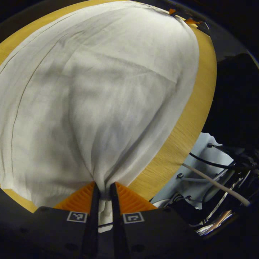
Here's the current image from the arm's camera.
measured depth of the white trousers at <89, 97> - 5.1 in
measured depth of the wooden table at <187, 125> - 6.6 in
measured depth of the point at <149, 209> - 3.0 in
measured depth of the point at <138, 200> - 3.6 in
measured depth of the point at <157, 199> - 43.3 in
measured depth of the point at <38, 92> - 4.6 in
